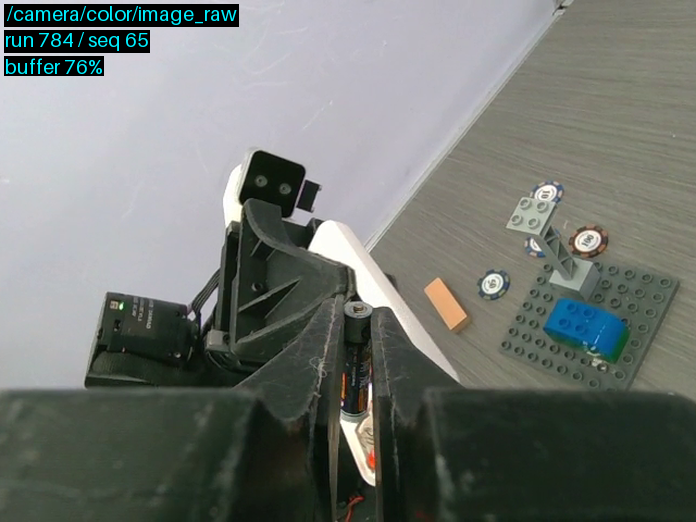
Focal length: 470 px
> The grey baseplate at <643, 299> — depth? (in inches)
16.5 inches
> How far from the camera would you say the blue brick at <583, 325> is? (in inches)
15.8 inches
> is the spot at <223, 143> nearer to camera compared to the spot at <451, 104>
yes
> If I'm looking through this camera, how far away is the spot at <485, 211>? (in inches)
24.1 inches
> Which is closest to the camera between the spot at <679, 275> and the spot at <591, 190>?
the spot at <679, 275>
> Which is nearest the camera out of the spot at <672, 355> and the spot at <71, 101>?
the spot at <672, 355>
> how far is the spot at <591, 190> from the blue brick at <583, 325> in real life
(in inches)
7.8 inches
